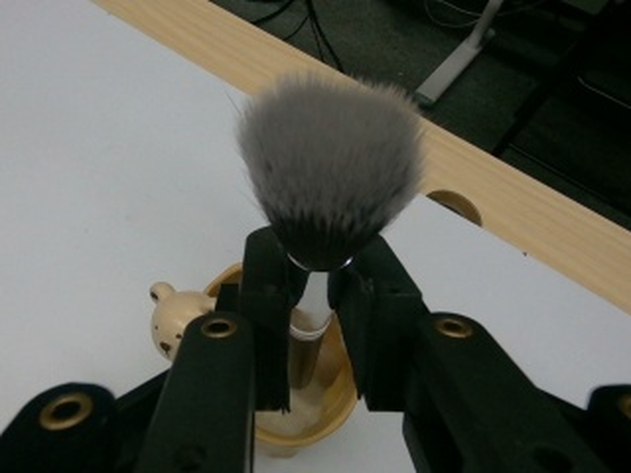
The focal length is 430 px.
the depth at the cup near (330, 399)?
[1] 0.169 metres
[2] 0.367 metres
1
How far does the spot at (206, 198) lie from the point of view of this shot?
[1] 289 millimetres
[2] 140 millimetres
1
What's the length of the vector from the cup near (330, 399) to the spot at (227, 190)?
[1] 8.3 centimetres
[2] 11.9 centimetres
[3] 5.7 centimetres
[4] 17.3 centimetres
4
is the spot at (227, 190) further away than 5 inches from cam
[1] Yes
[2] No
1
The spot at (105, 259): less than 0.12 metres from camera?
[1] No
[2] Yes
1
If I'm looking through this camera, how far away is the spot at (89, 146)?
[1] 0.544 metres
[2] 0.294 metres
2
